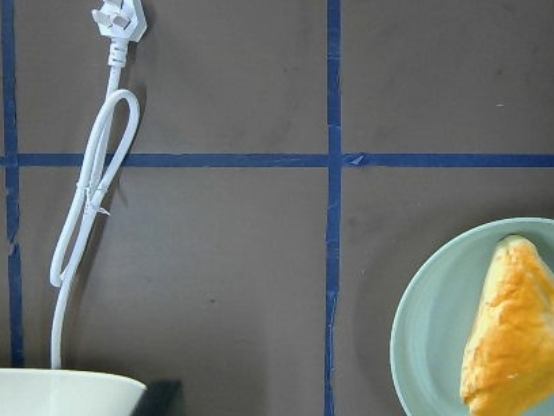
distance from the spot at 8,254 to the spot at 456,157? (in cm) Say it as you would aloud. Thirty-five centimetres
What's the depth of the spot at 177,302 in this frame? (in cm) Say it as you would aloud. Fifty centimetres
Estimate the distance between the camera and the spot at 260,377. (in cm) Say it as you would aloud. Fifty-one centimetres
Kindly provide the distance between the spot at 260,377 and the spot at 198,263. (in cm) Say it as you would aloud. Ten centimetres
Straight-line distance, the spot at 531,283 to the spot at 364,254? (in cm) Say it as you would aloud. Twelve centimetres
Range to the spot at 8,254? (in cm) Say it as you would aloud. Fifty-one centimetres
